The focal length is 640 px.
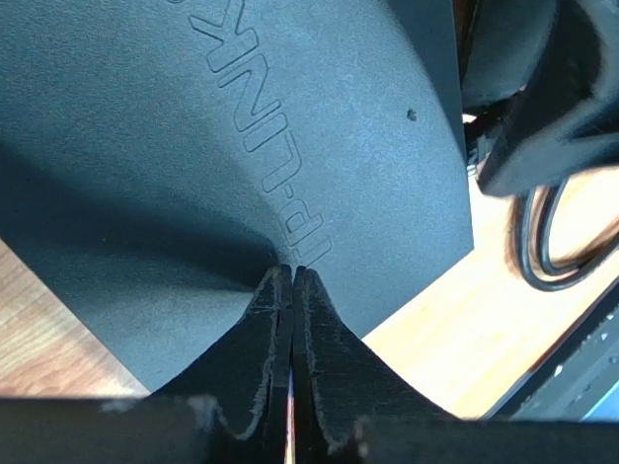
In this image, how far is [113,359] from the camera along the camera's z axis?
17.3 centimetres

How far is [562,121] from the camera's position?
0.146 meters

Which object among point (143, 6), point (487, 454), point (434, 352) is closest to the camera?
point (487, 454)

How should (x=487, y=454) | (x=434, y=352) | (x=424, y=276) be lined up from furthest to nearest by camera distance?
(x=434, y=352) → (x=424, y=276) → (x=487, y=454)

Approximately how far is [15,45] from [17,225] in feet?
0.106

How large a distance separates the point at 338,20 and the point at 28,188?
2.55 inches

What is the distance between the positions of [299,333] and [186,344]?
0.053m

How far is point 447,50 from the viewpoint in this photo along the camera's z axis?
0.471 ft

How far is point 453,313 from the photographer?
0.280 m

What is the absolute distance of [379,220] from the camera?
163mm

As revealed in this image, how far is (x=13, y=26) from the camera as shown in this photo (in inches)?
3.60

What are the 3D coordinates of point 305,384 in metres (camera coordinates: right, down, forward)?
(-0.001, 0.020, 0.085)

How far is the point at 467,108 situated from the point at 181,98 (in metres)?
0.102

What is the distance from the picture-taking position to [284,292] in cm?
12.6

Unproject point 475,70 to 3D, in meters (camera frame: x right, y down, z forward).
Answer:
(0.045, -0.044, 0.175)

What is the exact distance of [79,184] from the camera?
4.41 inches

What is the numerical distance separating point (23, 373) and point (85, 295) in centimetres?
4.6

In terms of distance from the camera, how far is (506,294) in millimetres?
302

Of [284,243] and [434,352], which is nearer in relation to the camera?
[284,243]

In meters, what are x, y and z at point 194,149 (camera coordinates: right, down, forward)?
(-0.022, -0.016, 0.121)

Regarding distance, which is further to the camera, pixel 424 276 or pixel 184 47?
pixel 424 276

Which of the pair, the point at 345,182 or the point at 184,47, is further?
the point at 345,182
